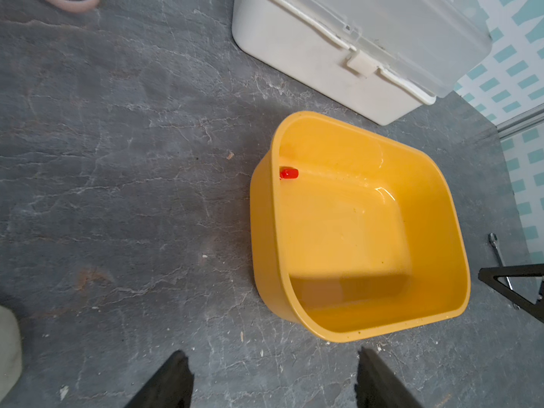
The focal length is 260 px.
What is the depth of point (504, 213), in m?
0.558
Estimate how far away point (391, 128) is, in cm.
39.5
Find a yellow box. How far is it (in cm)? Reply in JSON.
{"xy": [361, 265], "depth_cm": 28.2}
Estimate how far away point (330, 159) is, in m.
0.270
